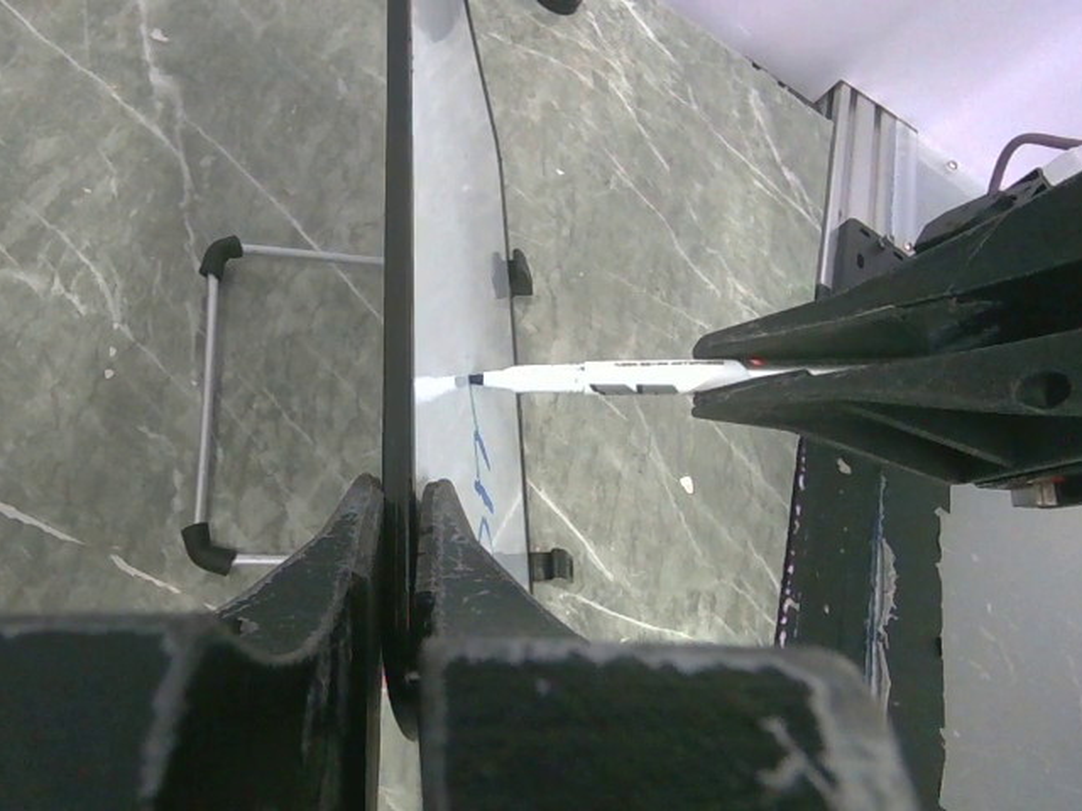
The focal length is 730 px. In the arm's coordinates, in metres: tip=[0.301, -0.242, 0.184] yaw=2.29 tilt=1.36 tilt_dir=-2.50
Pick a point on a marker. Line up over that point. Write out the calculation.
Marker: pixel (604, 375)
Going straight down, the gripper lands at: (273, 632)
Error right in the image ≈ 0.063 m
Error up in the image ≈ 0.052 m
Image right, in the arm's axes = (cos(yaw), sin(yaw)) = (cos(2.29), sin(2.29)) = (-0.659, 0.752)
Image up, in the arm's axes = (-sin(yaw), cos(yaw)) = (-0.752, -0.659)
Move = error right × image right + error up × image up = 0.063 × (-0.659, 0.752) + 0.052 × (-0.752, -0.659) = (-0.081, 0.013) m
Target = tip + move = (0.301, -0.242) + (-0.081, 0.013) = (0.220, -0.229) m
Length of the move = √((-0.081)² + 0.013²) = 0.082 m
Lined up before the move (within 0.02 m)? 0.082 ≥ 0.02, so no
